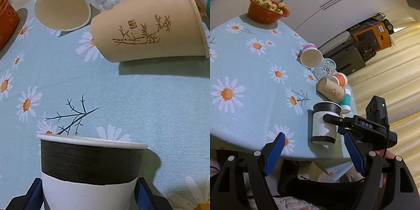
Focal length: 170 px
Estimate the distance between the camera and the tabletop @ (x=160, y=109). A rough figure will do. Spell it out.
One hundred forty millimetres.

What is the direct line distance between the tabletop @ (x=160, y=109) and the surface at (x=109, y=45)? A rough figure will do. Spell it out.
Sixty-seven millimetres.

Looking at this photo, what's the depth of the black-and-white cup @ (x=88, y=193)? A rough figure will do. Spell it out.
Seventy-eight millimetres.

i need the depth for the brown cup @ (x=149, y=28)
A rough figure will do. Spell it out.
One hundred eleven millimetres.

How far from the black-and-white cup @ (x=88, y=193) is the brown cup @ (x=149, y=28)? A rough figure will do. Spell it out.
One hundred twelve millimetres.

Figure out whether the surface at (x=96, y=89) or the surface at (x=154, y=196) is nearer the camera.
The surface at (x=154, y=196).

